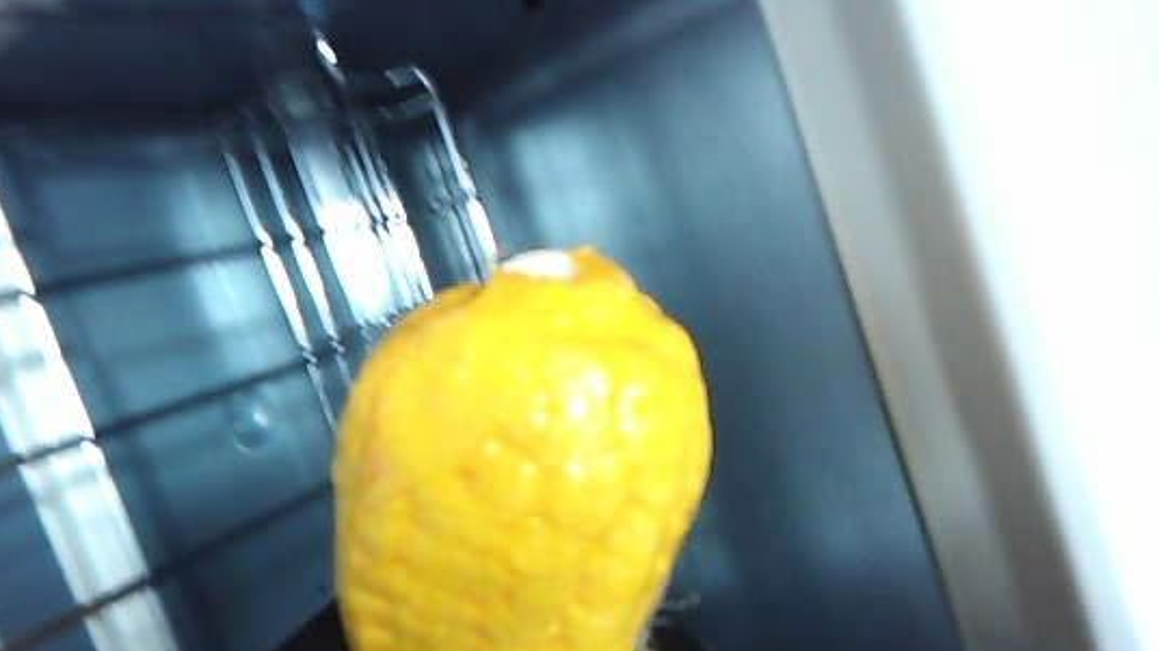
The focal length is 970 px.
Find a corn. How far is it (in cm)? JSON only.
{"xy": [526, 435], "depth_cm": 8.8}
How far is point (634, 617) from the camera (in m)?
0.10
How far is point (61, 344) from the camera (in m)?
0.20
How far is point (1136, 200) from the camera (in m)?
0.09
